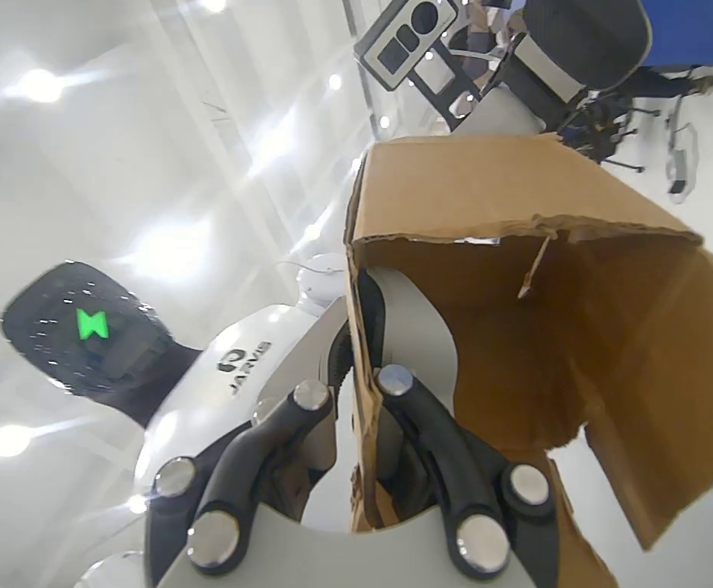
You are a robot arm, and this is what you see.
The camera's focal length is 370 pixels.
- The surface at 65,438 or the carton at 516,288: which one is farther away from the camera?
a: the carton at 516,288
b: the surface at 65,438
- b
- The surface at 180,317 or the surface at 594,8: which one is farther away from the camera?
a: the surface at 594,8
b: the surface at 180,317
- b
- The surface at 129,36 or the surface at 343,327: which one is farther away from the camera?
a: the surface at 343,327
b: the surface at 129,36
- b
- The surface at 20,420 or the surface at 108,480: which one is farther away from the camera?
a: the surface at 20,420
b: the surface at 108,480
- b
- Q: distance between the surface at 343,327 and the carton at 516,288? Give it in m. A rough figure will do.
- 0.1 meters
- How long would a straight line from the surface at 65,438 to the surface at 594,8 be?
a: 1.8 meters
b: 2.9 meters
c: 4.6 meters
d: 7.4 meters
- c
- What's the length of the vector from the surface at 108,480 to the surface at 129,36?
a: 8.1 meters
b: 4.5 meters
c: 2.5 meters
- b
